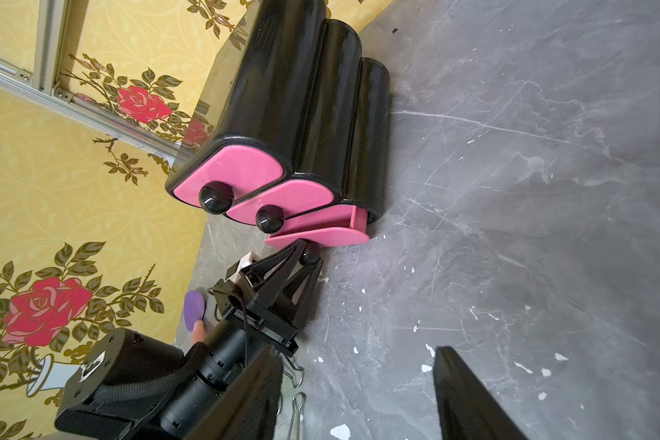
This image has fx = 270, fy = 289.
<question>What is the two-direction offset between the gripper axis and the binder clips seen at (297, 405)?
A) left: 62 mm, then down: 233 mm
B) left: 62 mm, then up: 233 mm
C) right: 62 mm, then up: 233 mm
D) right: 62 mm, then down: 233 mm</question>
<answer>A) left: 62 mm, then down: 233 mm</answer>
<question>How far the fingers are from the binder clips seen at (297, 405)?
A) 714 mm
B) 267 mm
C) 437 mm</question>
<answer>B) 267 mm</answer>
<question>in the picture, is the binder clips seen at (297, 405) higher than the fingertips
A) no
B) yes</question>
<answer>A) no</answer>
